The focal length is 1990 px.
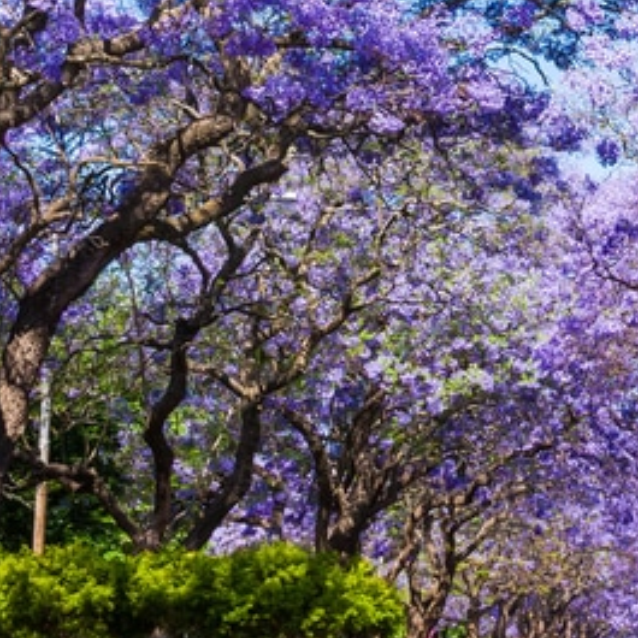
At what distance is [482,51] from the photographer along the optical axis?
69.7 ft

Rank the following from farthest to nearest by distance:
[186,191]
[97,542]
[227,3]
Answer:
[97,542], [186,191], [227,3]

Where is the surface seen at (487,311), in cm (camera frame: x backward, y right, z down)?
(-3212, 272, -12)

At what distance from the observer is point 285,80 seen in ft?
65.6

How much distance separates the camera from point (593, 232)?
30412mm

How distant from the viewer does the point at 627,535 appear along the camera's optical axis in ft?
229

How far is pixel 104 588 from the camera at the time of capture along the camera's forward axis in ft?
86.1

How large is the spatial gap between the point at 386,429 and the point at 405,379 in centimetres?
658

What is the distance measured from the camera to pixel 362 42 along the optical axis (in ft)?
62.4

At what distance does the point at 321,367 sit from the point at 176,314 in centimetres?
270

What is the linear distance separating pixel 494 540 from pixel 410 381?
116 feet

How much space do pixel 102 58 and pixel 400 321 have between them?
1375cm

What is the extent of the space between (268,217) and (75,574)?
6.80 metres

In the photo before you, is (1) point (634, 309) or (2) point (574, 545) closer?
(1) point (634, 309)

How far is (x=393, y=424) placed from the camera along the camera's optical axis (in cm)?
3868

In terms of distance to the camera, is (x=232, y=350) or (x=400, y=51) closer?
(x=400, y=51)

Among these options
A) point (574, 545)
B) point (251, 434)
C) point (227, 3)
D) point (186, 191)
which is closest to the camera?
point (227, 3)

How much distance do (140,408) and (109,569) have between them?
653 cm

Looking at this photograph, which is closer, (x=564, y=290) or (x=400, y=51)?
(x=400, y=51)

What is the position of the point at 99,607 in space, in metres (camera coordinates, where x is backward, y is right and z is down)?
(-26.23, -2.82, 3.72)

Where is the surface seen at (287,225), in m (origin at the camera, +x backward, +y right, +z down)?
(-30.78, -0.48, -1.45)

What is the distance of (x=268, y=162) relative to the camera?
2154cm

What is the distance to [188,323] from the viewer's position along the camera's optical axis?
2597cm
